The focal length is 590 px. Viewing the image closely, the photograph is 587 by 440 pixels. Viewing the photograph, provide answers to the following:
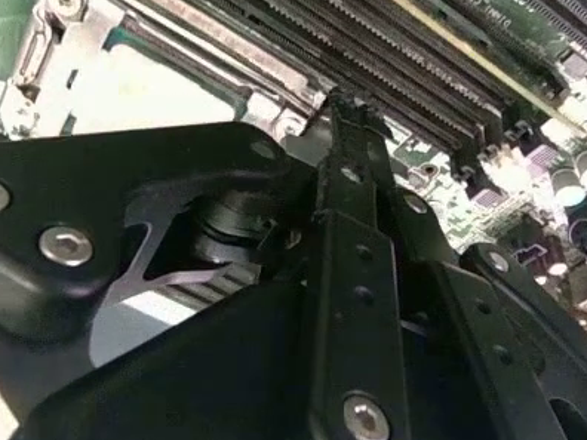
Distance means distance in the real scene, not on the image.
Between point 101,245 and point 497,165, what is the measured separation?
0.372ft

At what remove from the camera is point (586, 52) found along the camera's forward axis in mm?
143

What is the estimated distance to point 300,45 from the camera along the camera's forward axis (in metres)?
0.151

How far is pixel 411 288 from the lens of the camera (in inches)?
4.08

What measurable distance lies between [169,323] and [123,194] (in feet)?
0.570

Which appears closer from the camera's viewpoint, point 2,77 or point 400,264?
point 400,264

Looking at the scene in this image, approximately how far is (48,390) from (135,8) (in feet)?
0.365

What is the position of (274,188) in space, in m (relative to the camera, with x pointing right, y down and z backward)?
(-0.003, -0.006, -0.108)

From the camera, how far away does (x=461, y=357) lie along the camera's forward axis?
8.2cm

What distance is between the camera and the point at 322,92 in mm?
161

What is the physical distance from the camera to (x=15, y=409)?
0.212 feet

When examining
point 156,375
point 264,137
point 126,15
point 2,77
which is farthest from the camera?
point 2,77

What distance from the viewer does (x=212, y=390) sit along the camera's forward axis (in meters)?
0.068

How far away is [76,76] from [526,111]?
0.124m

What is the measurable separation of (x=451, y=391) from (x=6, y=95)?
0.510 feet

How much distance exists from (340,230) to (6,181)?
48 millimetres

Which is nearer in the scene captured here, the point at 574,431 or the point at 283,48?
the point at 574,431

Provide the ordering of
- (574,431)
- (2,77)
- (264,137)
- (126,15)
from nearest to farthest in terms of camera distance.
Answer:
1. (574,431)
2. (264,137)
3. (126,15)
4. (2,77)

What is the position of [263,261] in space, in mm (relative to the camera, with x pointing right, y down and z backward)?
(-6, 8, -112)

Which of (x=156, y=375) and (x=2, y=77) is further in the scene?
(x=2, y=77)

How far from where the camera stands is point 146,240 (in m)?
0.095

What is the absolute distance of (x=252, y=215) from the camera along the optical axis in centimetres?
10.8

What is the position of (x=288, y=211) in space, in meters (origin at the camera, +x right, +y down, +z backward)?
(-0.001, -0.002, -0.111)
